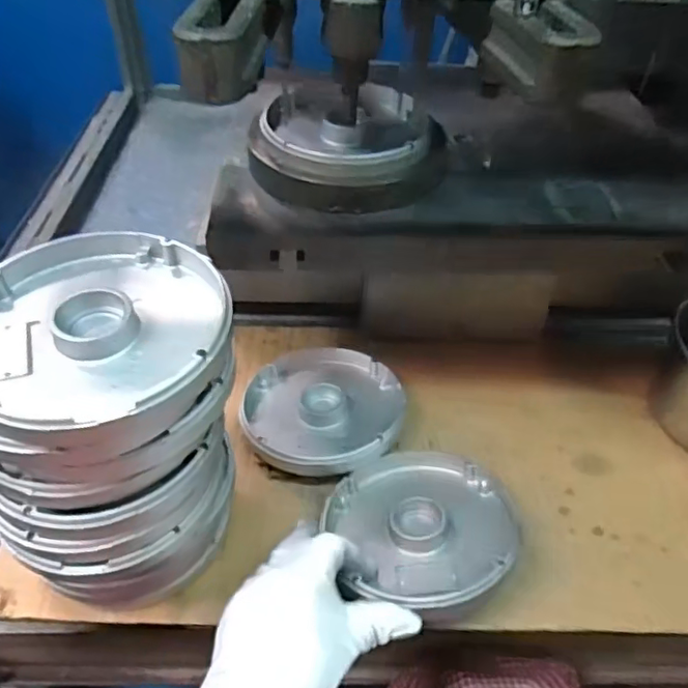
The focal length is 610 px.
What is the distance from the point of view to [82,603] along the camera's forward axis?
41.6 centimetres

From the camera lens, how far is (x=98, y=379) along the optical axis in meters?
0.303

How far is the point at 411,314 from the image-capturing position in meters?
0.583

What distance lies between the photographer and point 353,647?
0.361 metres

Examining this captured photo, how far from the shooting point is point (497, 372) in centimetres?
62.0

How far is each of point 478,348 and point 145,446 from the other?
416mm

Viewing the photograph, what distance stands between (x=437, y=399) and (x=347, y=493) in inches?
5.80

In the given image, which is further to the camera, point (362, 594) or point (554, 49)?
point (362, 594)

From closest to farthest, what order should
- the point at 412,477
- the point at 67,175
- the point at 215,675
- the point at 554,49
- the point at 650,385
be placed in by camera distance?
the point at 554,49
the point at 215,675
the point at 412,477
the point at 650,385
the point at 67,175

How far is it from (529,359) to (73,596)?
46.8 centimetres

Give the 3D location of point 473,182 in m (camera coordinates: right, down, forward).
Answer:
(0.108, -0.134, 0.509)

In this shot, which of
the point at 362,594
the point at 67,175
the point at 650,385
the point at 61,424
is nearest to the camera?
the point at 61,424

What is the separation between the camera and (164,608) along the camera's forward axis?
430 mm

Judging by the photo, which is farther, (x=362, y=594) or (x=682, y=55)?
(x=682, y=55)

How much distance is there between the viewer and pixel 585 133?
0.584 m

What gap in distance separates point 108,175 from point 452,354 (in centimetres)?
78.0

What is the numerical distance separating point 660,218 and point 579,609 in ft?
0.990

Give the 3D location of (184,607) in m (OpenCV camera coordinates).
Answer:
(-0.112, 0.186, 0.430)

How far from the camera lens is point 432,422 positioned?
0.558 metres

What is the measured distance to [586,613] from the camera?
0.434 metres

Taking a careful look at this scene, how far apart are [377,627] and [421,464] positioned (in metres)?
0.145

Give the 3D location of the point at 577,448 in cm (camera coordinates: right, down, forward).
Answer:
(20.7, 9.2, 54.0)

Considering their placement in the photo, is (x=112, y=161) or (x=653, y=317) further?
(x=112, y=161)
